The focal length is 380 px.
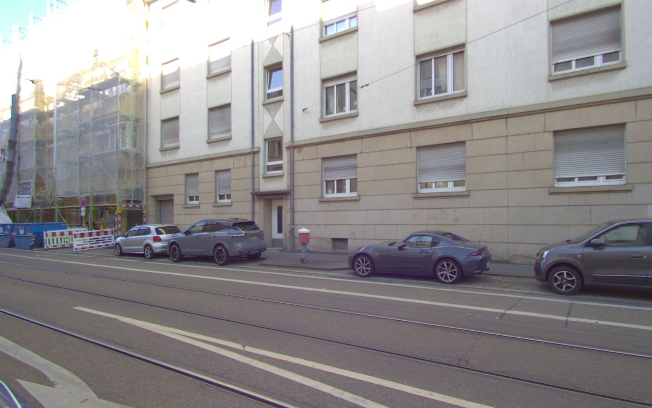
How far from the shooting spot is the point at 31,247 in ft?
73.7

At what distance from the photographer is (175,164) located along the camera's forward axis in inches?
846

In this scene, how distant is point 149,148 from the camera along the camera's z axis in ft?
75.6

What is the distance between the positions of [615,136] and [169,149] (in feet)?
65.8

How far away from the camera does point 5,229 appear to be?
24712mm

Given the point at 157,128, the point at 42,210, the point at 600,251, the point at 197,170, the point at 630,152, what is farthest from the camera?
the point at 42,210

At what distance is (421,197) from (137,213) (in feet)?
59.6

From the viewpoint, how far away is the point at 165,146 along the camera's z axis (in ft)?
73.7

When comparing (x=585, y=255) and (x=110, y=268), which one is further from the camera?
(x=110, y=268)

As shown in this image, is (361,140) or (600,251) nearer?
(600,251)

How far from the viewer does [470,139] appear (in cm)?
1277

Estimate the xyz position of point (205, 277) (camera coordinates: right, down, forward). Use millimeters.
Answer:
(-3332, 1991, 10594)

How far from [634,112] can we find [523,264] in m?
4.90

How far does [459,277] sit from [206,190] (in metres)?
14.5

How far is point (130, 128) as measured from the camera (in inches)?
915

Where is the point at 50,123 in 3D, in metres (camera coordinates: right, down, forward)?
(-22.18, -6.28, 30.86)

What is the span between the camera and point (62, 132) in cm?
2550

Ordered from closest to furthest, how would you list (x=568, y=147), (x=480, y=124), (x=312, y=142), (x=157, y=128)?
(x=568, y=147), (x=480, y=124), (x=312, y=142), (x=157, y=128)

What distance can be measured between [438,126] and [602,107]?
4.56m

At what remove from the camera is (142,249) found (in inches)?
650

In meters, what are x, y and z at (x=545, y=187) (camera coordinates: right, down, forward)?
(6.52, -0.46, 11.53)

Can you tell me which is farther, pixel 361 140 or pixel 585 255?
pixel 361 140

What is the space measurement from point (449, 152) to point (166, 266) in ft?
36.2
